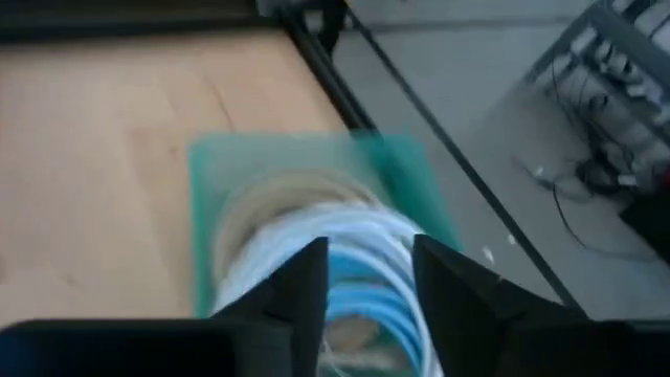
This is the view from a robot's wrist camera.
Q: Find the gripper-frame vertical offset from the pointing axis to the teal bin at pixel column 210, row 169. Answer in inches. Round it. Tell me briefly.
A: Go 1 inch down.
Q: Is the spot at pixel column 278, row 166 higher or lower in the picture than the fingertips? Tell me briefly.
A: In the picture, the spot at pixel column 278, row 166 appears higher than the fingertips.
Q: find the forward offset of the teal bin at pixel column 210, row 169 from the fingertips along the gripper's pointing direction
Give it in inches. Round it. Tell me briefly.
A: 7 inches.
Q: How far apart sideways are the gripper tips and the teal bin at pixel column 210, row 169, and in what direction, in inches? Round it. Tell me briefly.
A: Probably 5 inches left.
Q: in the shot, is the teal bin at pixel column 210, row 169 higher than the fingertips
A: Yes.
